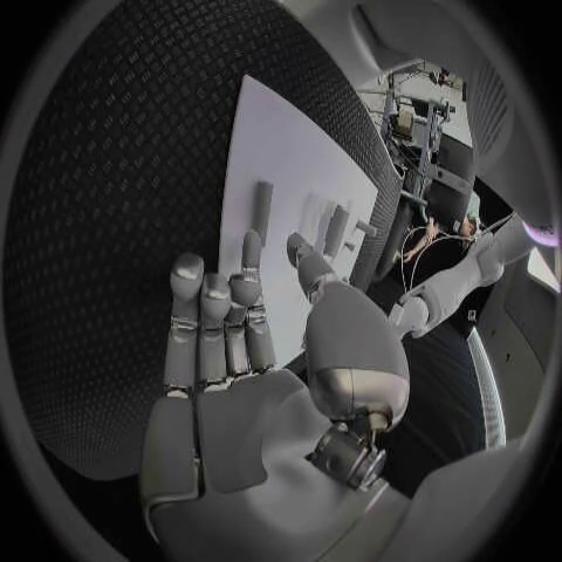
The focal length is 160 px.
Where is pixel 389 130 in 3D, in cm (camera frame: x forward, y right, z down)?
(74.8, 79.6, -85.4)

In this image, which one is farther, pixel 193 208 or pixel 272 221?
pixel 272 221

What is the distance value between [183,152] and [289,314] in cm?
23.7

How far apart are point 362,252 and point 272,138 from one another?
1.272 feet

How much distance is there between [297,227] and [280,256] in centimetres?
3.8

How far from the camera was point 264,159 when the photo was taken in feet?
0.420

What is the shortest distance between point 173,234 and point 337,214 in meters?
0.196

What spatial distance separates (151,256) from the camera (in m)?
0.104

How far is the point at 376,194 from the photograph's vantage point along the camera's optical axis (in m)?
0.331

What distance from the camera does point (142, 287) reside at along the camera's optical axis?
0.106 m

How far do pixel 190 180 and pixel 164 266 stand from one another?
0.201ft

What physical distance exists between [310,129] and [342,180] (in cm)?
9.5

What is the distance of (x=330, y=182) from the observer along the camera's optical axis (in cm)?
19.6

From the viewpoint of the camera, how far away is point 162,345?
0.452 feet

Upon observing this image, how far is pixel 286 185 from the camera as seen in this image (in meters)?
0.156

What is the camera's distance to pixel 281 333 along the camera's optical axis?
27.7 cm

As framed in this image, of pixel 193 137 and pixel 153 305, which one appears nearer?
pixel 193 137

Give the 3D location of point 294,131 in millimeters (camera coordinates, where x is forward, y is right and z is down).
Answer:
(133, 18, -122)

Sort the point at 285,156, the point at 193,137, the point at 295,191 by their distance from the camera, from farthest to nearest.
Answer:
the point at 295,191 → the point at 285,156 → the point at 193,137

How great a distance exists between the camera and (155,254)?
4.15 inches

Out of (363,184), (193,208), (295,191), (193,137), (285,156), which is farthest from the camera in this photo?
(363,184)

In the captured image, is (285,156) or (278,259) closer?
(285,156)

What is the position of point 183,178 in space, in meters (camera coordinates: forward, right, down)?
(0.098, -0.072, -0.063)
